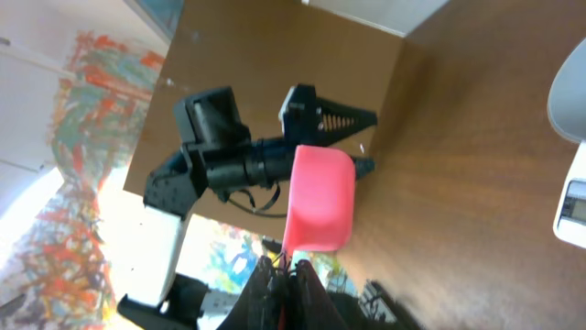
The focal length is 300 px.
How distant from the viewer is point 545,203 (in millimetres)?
348

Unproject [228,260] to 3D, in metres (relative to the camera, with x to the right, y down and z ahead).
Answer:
(-0.513, 0.794, 2.457)

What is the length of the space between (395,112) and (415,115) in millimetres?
144

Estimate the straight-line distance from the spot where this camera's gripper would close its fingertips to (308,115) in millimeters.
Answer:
241

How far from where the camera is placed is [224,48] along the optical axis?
3.279 feet

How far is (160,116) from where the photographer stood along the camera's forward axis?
3.277ft

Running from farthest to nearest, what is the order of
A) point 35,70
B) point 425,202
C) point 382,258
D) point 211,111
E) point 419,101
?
point 35,70, point 419,101, point 382,258, point 425,202, point 211,111

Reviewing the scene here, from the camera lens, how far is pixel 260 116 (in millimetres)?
1011

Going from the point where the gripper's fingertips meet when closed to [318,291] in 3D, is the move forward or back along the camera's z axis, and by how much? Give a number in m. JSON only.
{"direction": "back", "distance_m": 0.024}

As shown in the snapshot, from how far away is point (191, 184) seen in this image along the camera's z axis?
1.145ft

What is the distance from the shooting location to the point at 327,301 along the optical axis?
6.6cm

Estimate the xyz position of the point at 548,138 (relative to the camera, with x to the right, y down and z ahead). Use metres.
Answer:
(0.324, -0.032, 0.370)

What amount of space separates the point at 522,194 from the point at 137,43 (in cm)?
262.3

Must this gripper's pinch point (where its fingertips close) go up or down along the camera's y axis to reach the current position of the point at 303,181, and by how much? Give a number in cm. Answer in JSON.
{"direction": "up", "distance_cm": 2.9}

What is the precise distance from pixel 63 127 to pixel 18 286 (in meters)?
1.255

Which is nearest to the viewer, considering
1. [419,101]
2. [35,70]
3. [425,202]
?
[425,202]

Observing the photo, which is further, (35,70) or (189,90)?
(35,70)

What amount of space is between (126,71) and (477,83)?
8.146 ft

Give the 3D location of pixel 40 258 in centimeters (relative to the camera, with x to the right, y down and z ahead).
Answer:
(-192.5, 72.5, 227.0)

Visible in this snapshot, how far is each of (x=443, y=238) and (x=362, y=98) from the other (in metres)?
0.628

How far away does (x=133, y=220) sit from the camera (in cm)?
233.4

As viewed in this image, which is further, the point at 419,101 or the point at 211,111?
the point at 419,101

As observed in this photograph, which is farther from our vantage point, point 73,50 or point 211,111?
point 73,50

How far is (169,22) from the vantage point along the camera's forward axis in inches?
81.50

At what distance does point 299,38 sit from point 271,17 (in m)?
0.119

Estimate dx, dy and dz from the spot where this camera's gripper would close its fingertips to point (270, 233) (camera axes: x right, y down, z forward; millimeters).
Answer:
(-68, 199, 921)

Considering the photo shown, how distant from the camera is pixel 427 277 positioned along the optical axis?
1.688ft
